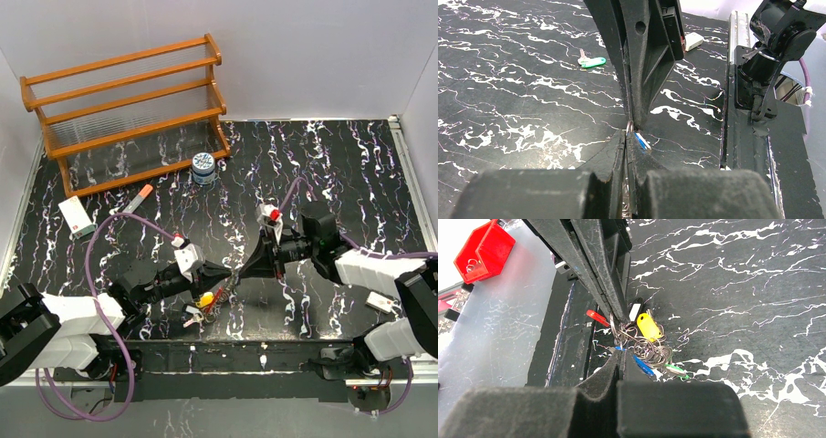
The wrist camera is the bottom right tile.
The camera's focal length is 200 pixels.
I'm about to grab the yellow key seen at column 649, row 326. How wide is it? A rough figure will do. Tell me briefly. 25 mm or so.
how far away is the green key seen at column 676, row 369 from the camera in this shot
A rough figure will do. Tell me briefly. Its depth is about 238 mm.
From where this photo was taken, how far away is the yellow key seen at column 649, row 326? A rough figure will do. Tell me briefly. Estimated at 271 mm.
